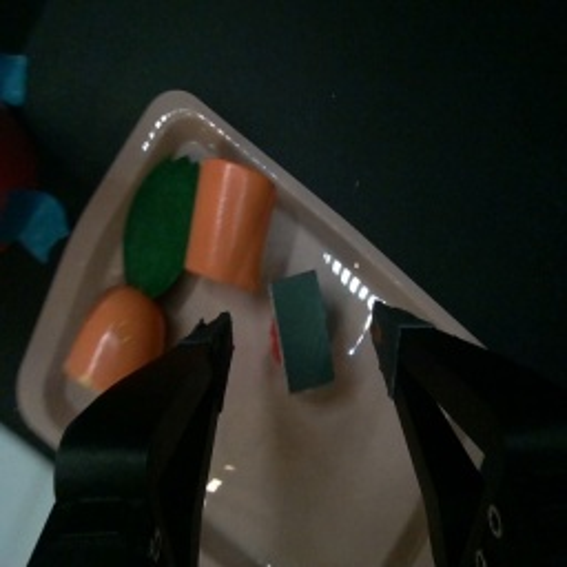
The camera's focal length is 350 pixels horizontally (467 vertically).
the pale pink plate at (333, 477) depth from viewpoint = 18 cm.
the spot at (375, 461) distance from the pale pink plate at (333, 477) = 2 cm.
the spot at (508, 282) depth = 18 cm.
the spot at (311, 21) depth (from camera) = 17 cm.
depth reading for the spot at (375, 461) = 18 cm.
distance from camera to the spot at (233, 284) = 14 cm.
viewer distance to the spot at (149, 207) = 16 cm.
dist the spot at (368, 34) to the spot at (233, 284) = 12 cm.
